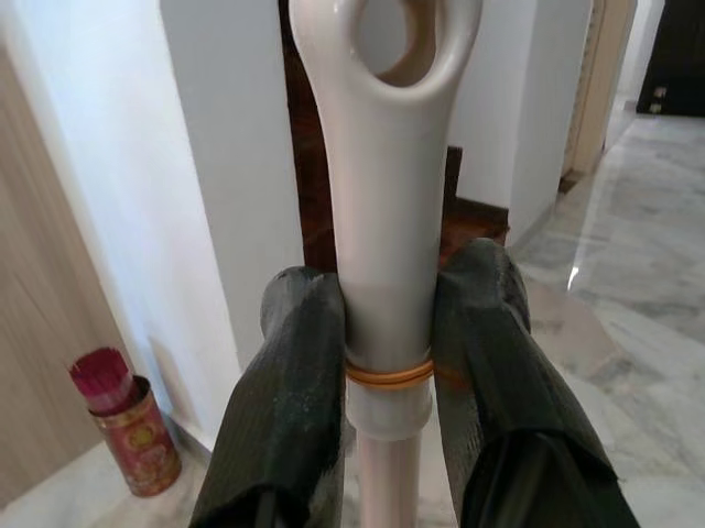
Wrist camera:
depth reading for the spot at pixel [671, 406] - 106 cm
range to the spot at pixel [284, 232] - 64 cm
farther-by the spot at pixel [205, 253] vs the spot at pixel [177, 101] - 10 cm
the spot at pixel [137, 72] depth from viewpoint - 49 cm
